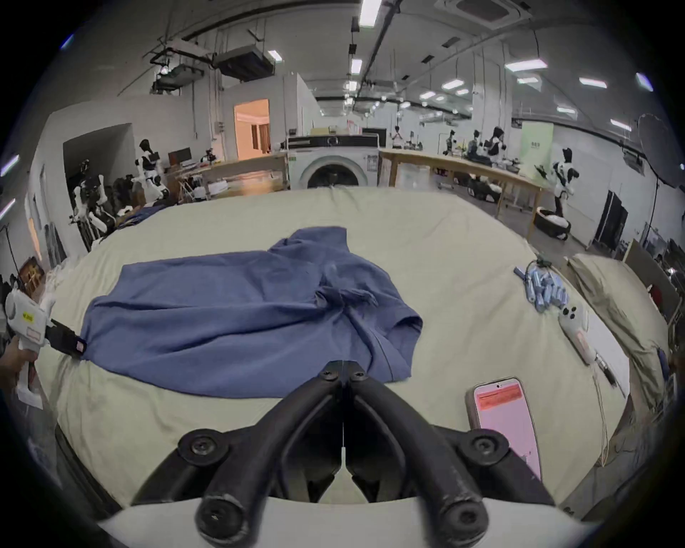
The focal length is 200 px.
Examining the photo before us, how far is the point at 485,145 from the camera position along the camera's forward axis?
9.079ft

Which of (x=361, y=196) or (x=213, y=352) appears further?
(x=361, y=196)

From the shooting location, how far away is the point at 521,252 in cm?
42.7

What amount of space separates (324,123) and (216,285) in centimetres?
816.4

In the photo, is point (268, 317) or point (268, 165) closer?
point (268, 317)

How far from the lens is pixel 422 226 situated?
508 mm

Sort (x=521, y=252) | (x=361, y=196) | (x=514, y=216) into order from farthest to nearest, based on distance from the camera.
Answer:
(x=514, y=216)
(x=361, y=196)
(x=521, y=252)

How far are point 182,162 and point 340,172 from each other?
199.00 inches

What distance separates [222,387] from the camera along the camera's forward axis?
17.3 centimetres

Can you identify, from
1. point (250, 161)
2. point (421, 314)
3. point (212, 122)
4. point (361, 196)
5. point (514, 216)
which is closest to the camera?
point (421, 314)

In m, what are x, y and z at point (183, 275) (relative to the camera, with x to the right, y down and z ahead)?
(-0.316, 0.004, 0.323)

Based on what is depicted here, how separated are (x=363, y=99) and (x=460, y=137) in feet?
12.102

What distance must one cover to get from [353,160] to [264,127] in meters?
6.199

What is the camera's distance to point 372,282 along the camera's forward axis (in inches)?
11.67

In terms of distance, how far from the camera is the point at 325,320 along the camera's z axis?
249 millimetres

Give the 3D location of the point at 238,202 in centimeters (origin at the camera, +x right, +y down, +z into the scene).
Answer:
(-44.9, -31.1, 77.2)

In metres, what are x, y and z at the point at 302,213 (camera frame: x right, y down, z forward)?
(-0.122, -0.184, 0.589)

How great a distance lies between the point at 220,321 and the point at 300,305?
0.113 m

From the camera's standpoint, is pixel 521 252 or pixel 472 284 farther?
pixel 521 252

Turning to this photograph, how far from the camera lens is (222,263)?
0.350 m

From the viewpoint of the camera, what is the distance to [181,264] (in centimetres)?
35.4

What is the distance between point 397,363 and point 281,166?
5.079ft

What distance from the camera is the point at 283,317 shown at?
0.245 m
